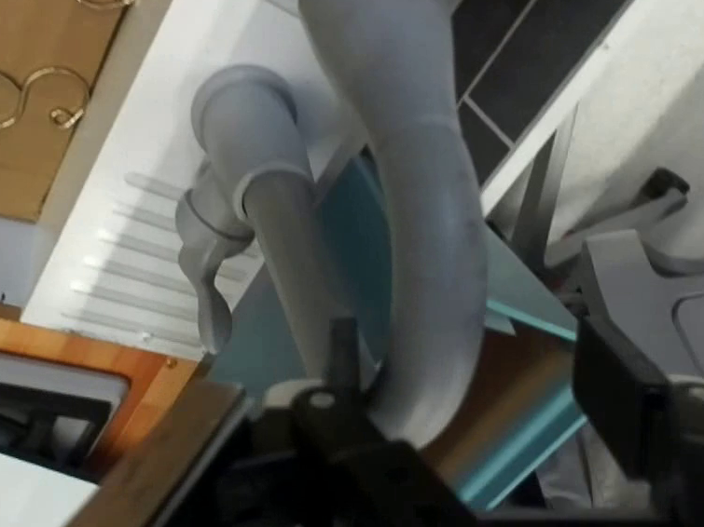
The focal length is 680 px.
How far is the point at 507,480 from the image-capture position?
315mm

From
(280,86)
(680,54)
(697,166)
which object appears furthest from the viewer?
(697,166)

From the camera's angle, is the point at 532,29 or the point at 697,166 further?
the point at 697,166

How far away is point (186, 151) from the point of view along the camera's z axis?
13.29 inches

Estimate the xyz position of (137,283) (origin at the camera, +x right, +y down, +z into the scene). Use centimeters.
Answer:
(-11.8, 1.1, 38.0)

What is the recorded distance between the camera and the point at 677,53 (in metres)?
1.28

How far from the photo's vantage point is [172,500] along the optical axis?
0.307 ft

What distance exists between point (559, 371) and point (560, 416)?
2.0 centimetres

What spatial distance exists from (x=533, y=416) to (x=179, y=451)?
0.23 meters

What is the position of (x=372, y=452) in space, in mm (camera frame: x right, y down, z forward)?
(3, 28, 99)

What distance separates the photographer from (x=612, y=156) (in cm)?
140.3

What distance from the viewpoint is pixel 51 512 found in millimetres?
396

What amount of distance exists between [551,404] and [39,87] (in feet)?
1.07

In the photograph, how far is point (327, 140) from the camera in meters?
0.34

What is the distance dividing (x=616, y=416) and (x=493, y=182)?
0.14 metres

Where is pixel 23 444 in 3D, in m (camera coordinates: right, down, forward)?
(-0.185, 0.103, 0.387)

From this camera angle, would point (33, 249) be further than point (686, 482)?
Yes

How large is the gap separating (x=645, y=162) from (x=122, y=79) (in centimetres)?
132.8

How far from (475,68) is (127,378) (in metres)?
0.28

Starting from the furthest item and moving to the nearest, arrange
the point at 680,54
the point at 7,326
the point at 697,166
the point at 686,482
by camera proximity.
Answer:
the point at 697,166
the point at 680,54
the point at 7,326
the point at 686,482

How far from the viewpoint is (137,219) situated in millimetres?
355

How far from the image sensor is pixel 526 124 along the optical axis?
263mm

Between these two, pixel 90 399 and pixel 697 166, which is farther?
pixel 697 166
